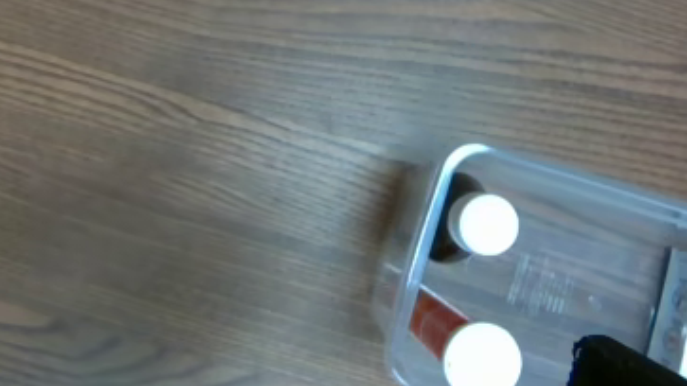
Can you tell me the distance from the gripper's fingers to the container at (576, 282)? Reply in plain English.
Answer: The fingertips are 385 mm from the container at (576, 282).
Do we move right or left to line up with the white cap at (483, 356)? Reply in plain English.
Answer: Right for the white cap at (483, 356).
Ignoring left-right and up-down, how far ahead of the fingers along the gripper's axis is the white cap at (483, 356)? Reply in plain English.
Answer: Around 126 mm to go.
Determine the vertical component, in the gripper camera image, of the white cap at (483, 356)'s offset from the gripper's pointing line. Reply in plain English.
Answer: Shift 129 mm down to line up.
